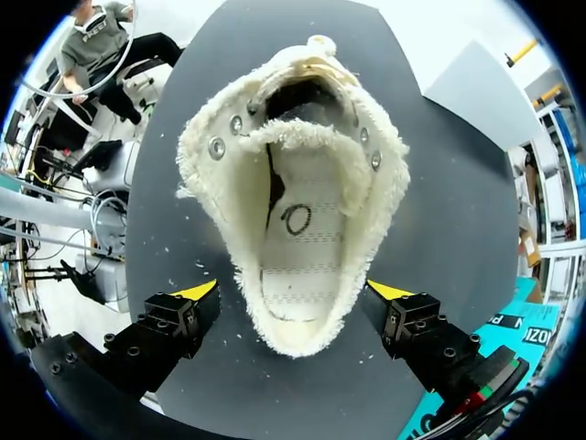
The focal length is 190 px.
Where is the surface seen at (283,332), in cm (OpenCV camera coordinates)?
(-0.8, 8.2, 12.2)

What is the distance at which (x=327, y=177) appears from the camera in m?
0.16

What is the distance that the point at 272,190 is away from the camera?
0.15 metres

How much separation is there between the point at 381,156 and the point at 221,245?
0.451 ft

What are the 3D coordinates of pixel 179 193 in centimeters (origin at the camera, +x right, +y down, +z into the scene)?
(-10.6, -2.2, 15.8)

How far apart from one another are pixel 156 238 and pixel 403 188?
19.7 cm

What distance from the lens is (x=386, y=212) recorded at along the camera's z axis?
74 mm

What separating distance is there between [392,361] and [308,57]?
0.28 metres

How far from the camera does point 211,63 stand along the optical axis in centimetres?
18.1

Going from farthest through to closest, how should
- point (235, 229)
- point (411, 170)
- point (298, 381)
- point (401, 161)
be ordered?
point (411, 170) > point (298, 381) > point (235, 229) > point (401, 161)

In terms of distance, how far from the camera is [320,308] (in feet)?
0.46

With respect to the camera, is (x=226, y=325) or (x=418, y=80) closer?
(x=226, y=325)

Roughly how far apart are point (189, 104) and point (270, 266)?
0.20m

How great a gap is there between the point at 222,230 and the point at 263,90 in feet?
0.25

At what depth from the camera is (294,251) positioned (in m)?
0.15

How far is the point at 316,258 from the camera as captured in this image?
0.15 m

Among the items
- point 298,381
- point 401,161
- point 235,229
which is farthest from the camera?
point 298,381

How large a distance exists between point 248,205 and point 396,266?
0.478ft

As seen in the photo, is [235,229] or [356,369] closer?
[235,229]

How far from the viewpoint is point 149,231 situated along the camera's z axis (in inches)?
5.99

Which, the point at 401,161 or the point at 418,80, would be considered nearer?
the point at 401,161

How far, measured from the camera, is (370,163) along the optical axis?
0.09 metres

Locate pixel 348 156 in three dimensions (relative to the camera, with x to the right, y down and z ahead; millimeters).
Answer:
(21, -24, 71)
